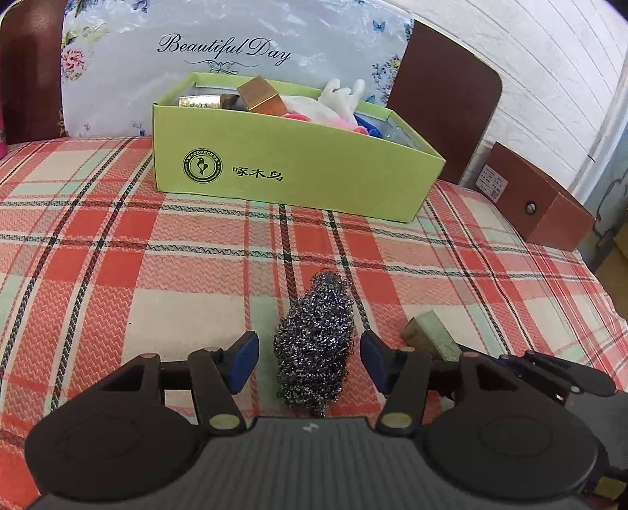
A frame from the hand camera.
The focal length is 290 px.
How far is the surface at 408,326 from where the picture was taken (meters)? Use a full sentence.
Answer: The surface at 408,326 has a depth from the camera of 0.201 metres.
How far into the scene is the surface at 369,308, counting from the camera (meters)? Use a full sentence.
Answer: The scene depth at the surface at 369,308 is 0.218 metres.
what is distance between the surface at 169,95 and the surface at 405,323
Measure in meters. Reply in plain English.
Answer: Straight-line distance, the surface at 169,95 to the surface at 405,323: 0.286 metres.
Okay, the surface at 219,188 versus the surface at 405,323: which one's closer to the camera? Use a full sentence.
Answer: Between the surface at 219,188 and the surface at 405,323, the one closer to the camera is the surface at 405,323.
Measure the surface at 267,365 to the surface at 219,188, straight line. Measure in meters. Use a full sentence.
Answer: The vector from the surface at 267,365 to the surface at 219,188 has a length of 0.169 metres.
